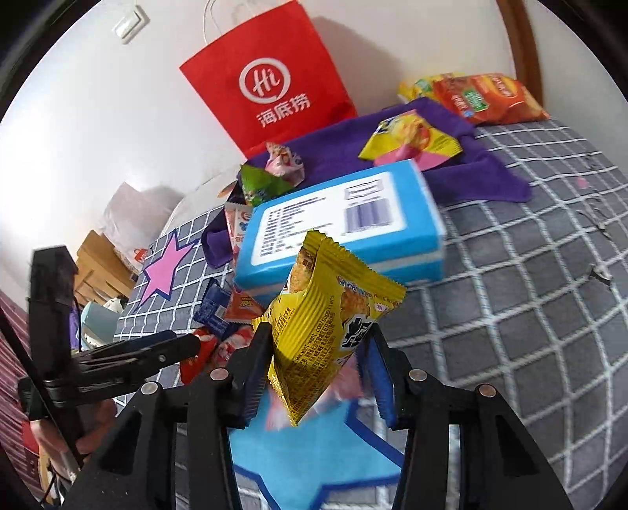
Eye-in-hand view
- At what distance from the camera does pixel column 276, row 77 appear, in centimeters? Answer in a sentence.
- The distance from the camera to pixel column 276, row 77 is 29.4 centimeters.
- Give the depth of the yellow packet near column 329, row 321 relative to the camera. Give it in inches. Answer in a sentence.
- The yellow packet near column 329, row 321 sits 3.6 inches from the camera.
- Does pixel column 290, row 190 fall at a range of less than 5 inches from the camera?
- no
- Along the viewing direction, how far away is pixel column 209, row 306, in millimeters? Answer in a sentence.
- Pixel column 209, row 306 sits 224 millimeters from the camera.
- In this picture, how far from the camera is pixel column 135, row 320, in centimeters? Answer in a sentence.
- The distance from the camera to pixel column 135, row 320 is 31.5 centimeters.
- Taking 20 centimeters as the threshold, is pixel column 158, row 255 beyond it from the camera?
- yes
